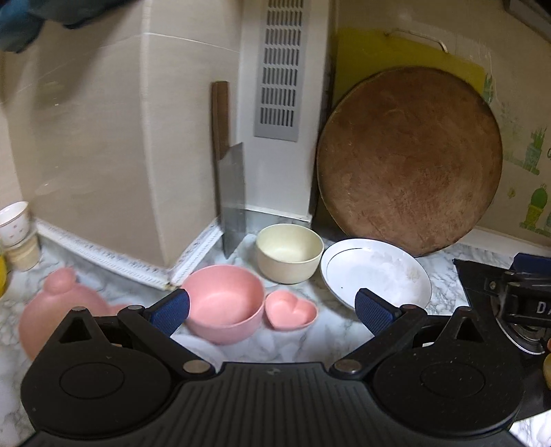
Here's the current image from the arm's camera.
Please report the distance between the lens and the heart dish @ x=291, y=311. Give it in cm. around 36.9 cm
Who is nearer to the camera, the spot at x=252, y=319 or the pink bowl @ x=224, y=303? the spot at x=252, y=319
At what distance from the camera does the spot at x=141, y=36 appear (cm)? around 17.3 cm
